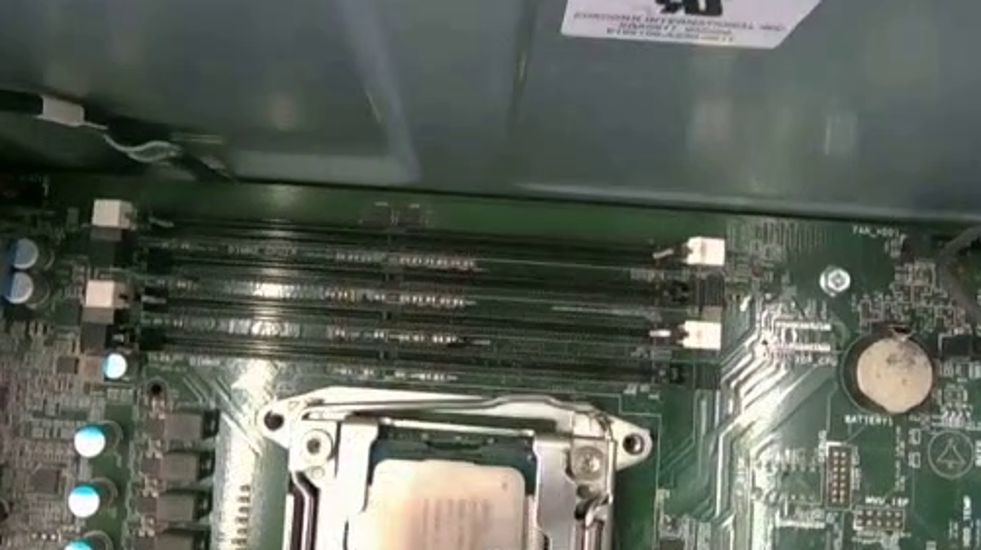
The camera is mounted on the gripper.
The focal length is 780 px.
Question: Turning the image 90 degrees clockwise, in which half would the coin battery located at (x=886, y=378) land, top or bottom?
[A] bottom [B] top
Answer: [A]

Question: To slide the coin battery located at (x=886, y=378) toward the centre of the photo, which side of it should you push on, right or left?
[A] right [B] left
Answer: [A]

